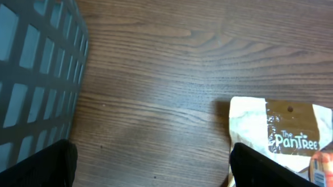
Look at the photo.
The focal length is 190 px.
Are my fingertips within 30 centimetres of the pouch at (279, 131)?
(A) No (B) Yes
B

